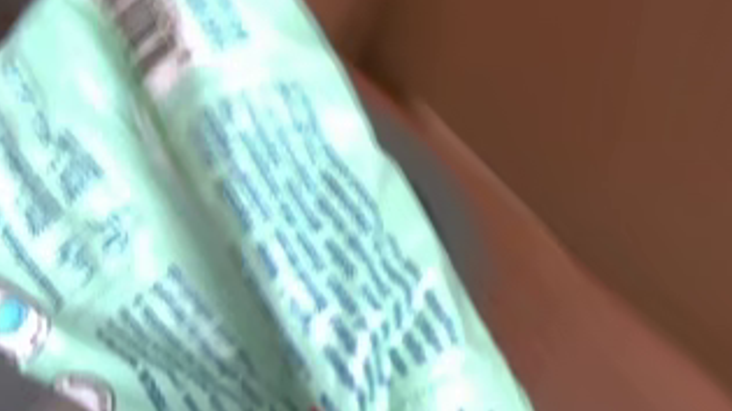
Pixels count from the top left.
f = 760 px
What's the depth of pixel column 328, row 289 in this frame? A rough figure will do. 0.09 meters
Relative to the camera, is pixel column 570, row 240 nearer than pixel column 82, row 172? No
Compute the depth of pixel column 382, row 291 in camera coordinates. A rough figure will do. 0.09 meters
